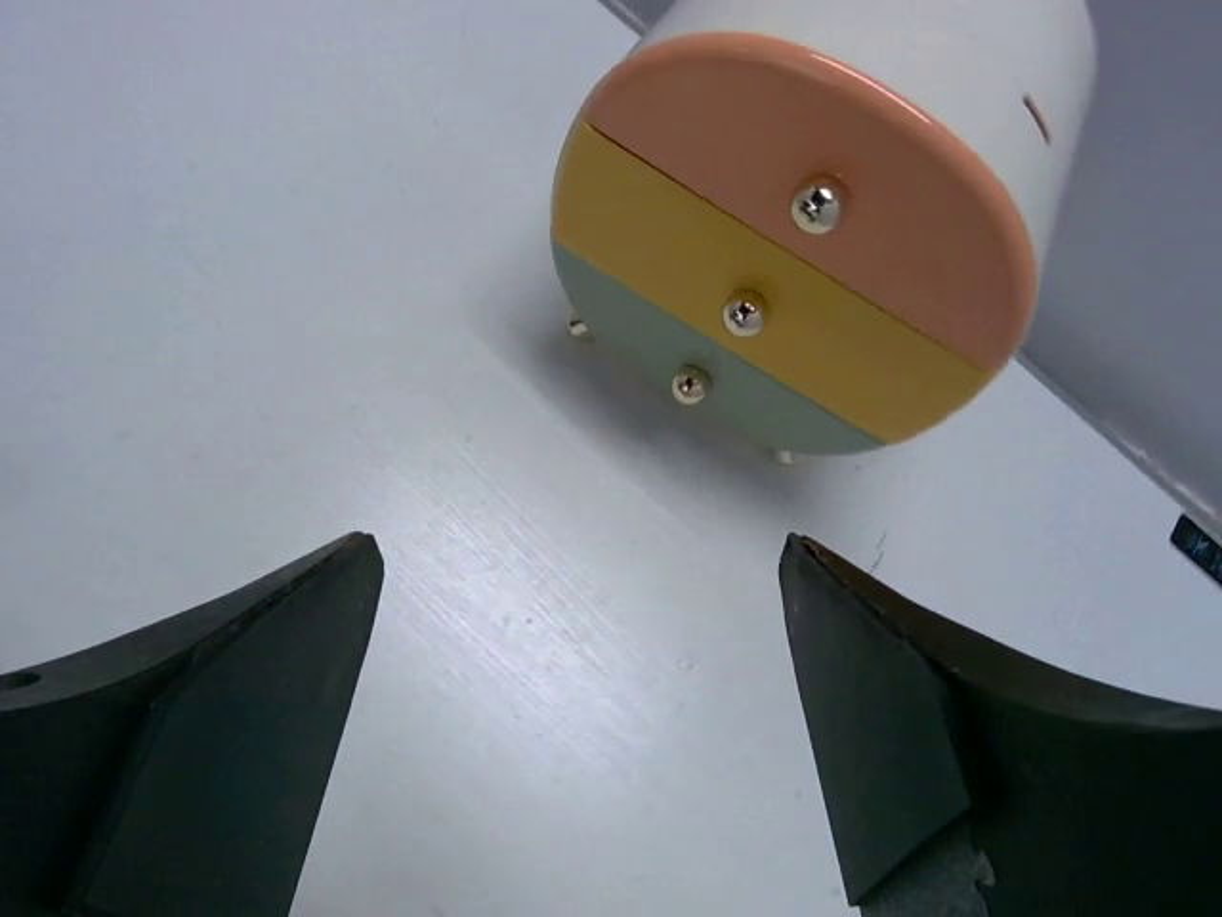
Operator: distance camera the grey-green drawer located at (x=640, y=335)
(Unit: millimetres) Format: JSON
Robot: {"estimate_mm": 427}
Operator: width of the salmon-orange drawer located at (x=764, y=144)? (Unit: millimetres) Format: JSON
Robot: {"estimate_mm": 74}
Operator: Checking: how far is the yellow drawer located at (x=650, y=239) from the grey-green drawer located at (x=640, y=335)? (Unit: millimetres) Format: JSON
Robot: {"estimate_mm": 71}
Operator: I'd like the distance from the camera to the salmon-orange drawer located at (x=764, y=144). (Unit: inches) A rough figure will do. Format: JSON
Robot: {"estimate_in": 12}
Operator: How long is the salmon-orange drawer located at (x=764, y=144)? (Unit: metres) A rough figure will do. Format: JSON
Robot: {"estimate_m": 0.19}
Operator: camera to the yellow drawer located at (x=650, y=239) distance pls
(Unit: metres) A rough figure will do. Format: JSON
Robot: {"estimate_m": 0.36}
